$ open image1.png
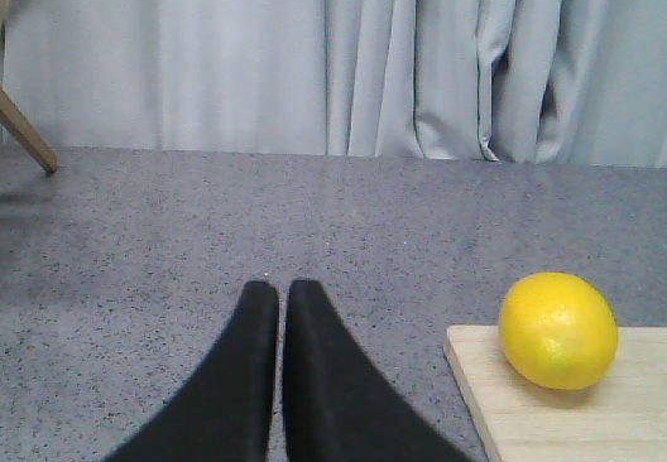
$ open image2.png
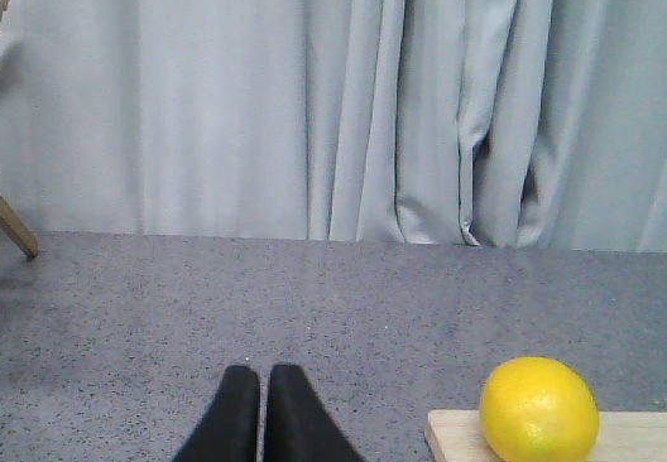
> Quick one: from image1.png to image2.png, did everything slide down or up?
down
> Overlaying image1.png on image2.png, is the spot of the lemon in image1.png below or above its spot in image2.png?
above
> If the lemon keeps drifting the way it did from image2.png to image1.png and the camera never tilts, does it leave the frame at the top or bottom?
top
